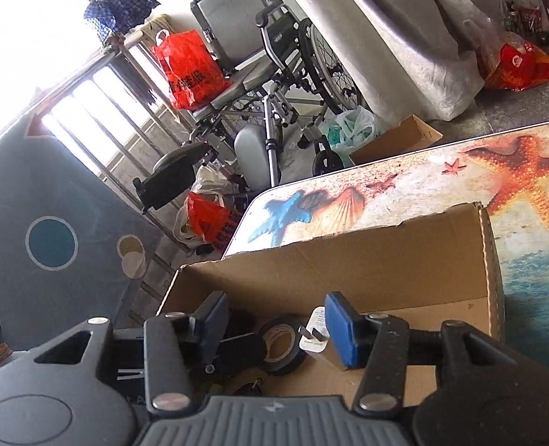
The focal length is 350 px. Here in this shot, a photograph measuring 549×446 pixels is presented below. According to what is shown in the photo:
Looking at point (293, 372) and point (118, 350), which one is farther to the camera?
point (293, 372)

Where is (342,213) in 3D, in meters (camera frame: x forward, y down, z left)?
(0.479, -0.014, -0.093)

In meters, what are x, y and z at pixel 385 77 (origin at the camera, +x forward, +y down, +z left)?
(1.147, -0.524, -0.400)

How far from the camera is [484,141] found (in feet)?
1.283

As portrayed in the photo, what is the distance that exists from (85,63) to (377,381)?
1.919 meters

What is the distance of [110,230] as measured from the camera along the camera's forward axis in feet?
4.670

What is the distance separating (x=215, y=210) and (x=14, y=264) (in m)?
0.852

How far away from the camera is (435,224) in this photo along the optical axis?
0.229m

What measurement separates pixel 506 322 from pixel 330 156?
44.67 inches

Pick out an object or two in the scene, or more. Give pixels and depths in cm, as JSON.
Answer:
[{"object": "tape roll", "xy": [282, 346], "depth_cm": 36.4}, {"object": "cardboard box", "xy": [364, 259], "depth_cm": 28.2}]

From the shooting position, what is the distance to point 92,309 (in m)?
1.279

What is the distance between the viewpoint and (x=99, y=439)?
0.044 meters

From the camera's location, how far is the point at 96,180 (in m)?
1.411

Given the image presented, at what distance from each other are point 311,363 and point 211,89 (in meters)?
1.235

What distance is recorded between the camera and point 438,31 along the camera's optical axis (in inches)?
39.45

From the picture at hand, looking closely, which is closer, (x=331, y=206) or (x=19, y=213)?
(x=331, y=206)

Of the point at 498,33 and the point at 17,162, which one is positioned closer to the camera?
the point at 498,33

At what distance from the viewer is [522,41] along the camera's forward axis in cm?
100.3
